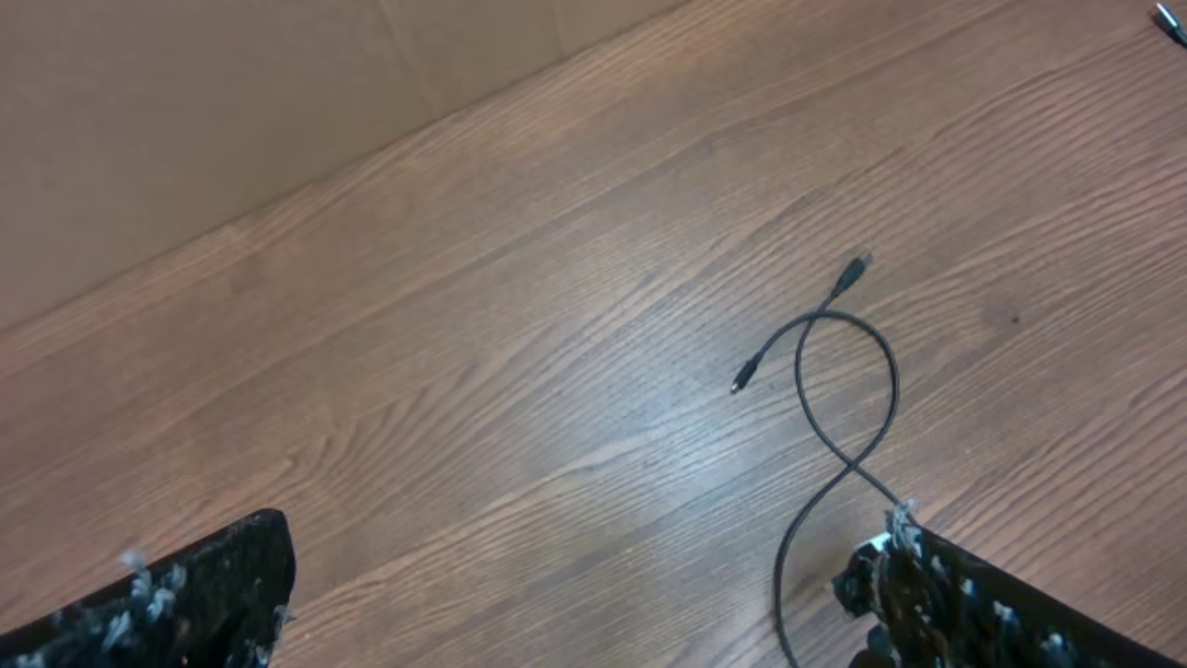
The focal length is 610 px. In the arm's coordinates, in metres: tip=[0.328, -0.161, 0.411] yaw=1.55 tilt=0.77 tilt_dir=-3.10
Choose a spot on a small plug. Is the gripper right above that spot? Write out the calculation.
Small plug: at (744, 377)
Where the gripper would land: (625, 531)
Error right in the picture ≈ 0.103 m
Error up in the picture ≈ 0.126 m
Picture right, in the arm's axes = (cos(yaw), sin(yaw)) = (cos(1.55), sin(1.55)) = (0.021, 1.000)
Picture up, in the arm's axes = (-sin(yaw), cos(yaw)) = (-1.000, 0.021)
Move = error right × picture right + error up × picture up = 0.103 × (0.021, 1.000) + 0.126 × (-1.000, 0.021) = (-0.124, 0.106) m
Goal = tip + move = (0.328, -0.161) + (-0.124, 0.106) = (0.204, -0.055) m
Distance to move = √((-0.124)² + 0.106²) = 0.163 m
Lined up (within 0.02 m)? 0.163 ≥ 0.02, so no
